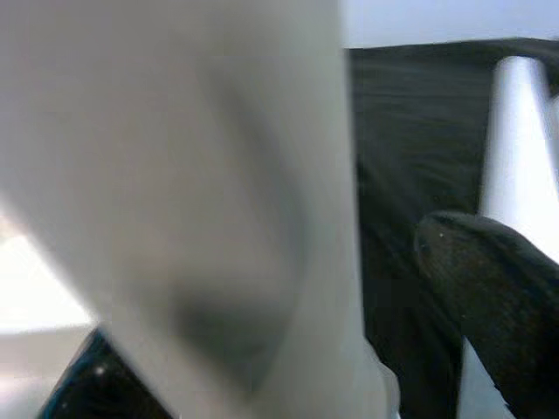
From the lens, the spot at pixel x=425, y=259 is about 95 millimeters away.
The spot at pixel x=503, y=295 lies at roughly 68 millimeters from the camera.
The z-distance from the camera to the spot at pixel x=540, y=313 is 60 millimeters.
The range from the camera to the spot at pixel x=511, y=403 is 67 millimeters.
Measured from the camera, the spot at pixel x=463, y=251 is 79 millimeters away.
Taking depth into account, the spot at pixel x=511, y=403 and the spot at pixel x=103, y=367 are 76 millimeters apart.
